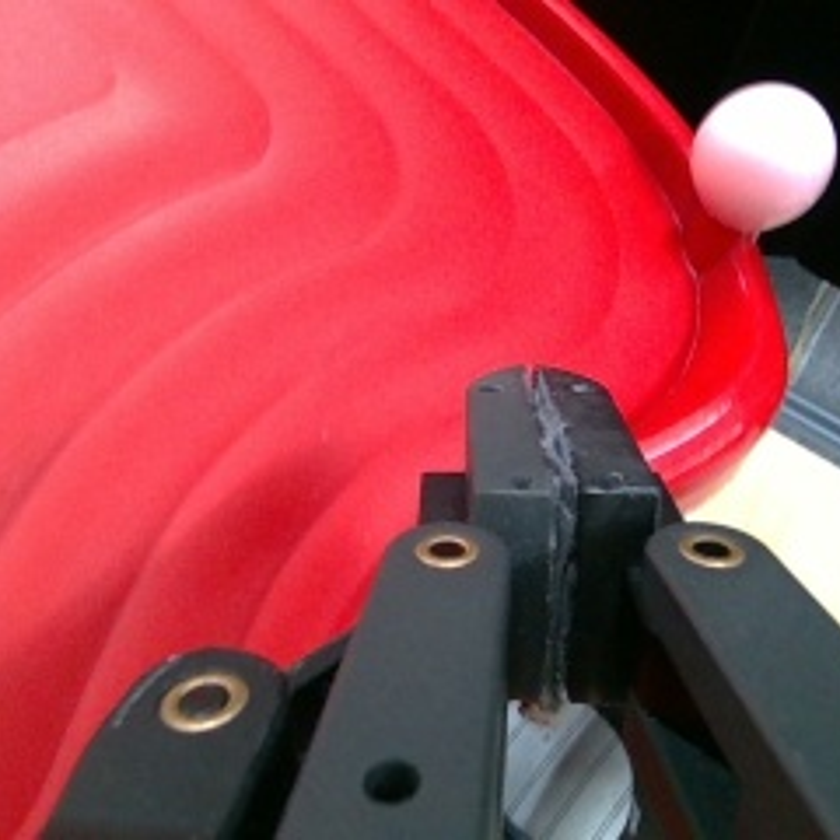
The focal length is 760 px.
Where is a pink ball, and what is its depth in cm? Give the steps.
Position in the image: (768, 159)
Edges: (714, 107), (811, 204)
Size in pixels = √((811 - 714)² + (204 - 107)²) = 137 px
Real size ≈ 3.1 cm
Distance = focal length × real size / size in pixels = 760 × 3.1 / 137 = 17.2 cm
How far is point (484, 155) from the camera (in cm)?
17.0
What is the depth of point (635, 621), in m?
0.081
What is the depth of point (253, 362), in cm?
13.0
